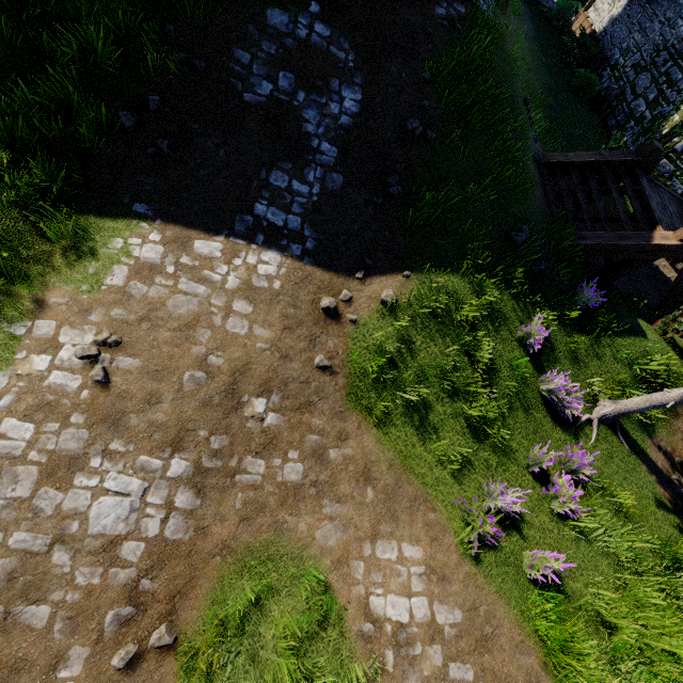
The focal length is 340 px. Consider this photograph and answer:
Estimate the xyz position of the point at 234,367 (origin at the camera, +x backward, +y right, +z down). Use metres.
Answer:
(-5.05, -1.59, 0.39)

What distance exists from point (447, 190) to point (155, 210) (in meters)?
5.36

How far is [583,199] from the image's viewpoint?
29.9ft

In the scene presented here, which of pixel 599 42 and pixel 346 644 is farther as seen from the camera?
pixel 599 42

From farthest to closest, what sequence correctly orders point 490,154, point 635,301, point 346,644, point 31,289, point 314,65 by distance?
point 635,301, point 490,154, point 314,65, point 31,289, point 346,644

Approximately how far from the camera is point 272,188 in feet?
19.8

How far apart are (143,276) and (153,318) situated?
2.23 feet

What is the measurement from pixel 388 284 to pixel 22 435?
5615 mm

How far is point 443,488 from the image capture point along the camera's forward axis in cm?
564

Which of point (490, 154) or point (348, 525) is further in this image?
point (490, 154)

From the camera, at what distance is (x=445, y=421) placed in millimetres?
6102

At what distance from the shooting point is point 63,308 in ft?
15.2

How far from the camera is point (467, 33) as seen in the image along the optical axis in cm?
754

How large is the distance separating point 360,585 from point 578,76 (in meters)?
25.1

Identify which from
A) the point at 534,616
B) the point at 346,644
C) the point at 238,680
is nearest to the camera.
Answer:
the point at 238,680

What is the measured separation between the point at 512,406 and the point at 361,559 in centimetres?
398

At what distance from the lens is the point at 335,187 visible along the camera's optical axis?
6.38 m

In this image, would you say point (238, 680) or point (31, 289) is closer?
point (238, 680)

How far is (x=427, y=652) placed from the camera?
171 inches

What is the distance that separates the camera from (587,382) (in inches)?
300

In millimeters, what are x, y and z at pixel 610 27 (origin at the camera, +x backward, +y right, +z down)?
(-20203, 15942, -18593)

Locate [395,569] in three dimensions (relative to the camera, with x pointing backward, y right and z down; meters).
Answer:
(-4.77, 0.75, 3.18)

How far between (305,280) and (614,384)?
293 inches
